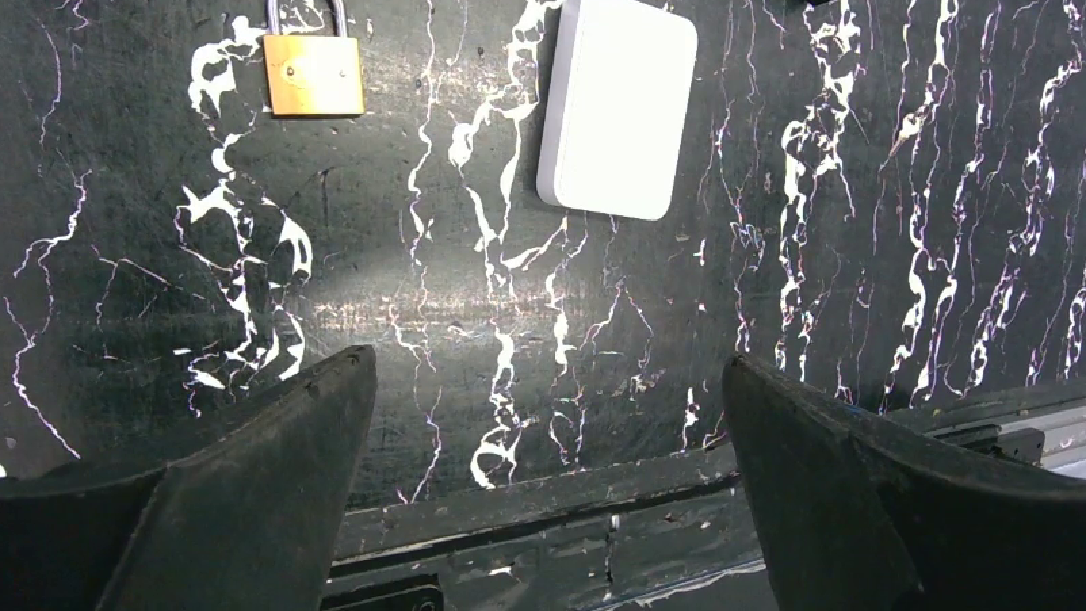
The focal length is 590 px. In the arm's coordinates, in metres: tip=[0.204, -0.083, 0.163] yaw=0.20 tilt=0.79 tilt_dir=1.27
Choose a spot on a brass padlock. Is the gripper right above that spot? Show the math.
Brass padlock: at (313, 61)
Going straight down, the gripper lands at: (410, 270)
Offset right in the picture ≈ -0.039 m
Offset up in the picture ≈ 0.091 m
Picture right, in the arm's axes = (cos(yaw), sin(yaw)) = (cos(0.20), sin(0.20)) = (0.980, 0.199)
Picture up, in the arm's axes = (-sin(yaw), cos(yaw)) = (-0.199, 0.980)
Move = offset right · picture right + offset up · picture up = -0.039 · (0.980, 0.199) + 0.091 · (-0.199, 0.980) = (-0.056, 0.081) m
Target = tip + move = (0.204, -0.083) + (-0.056, 0.081) = (0.148, -0.002) m
Length of the move = √((-0.056)² + 0.081²) = 0.098 m
Lined up (within 0.02 m)? 0.098 ≥ 0.02, so no
